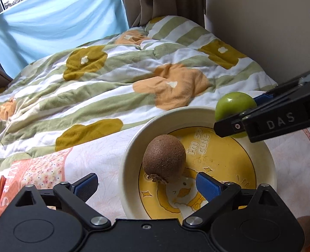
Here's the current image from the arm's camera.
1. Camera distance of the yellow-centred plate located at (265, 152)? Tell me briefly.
Roughly 18.1 centimeters from the viewpoint.
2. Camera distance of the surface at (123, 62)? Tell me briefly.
Roughly 66.1 centimeters from the viewpoint.
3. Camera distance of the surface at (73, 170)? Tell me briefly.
Roughly 22.7 centimeters from the viewpoint.
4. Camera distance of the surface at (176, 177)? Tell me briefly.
Roughly 18.0 centimeters from the viewpoint.
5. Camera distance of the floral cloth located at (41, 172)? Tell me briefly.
Roughly 22.9 centimeters from the viewpoint.
